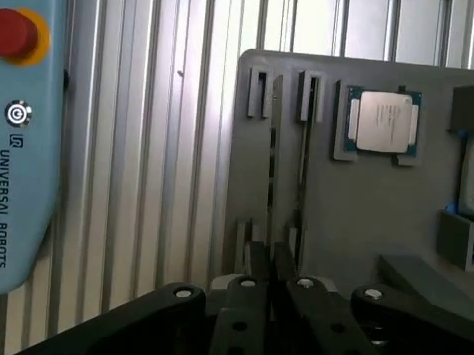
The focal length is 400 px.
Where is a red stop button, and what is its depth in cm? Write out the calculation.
Position in the image: (9, 33)
Edges: (10, 9), (10, 57)
Size in pixels = 57 - 9 = 48 px
Physical size ≈ 2.8 cm
Depth = focal length · physical size / size in pixels = 400 · 2.8 / 48 = 23.3 cm
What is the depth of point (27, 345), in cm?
29.8
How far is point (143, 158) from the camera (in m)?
0.300
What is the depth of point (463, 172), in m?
0.287
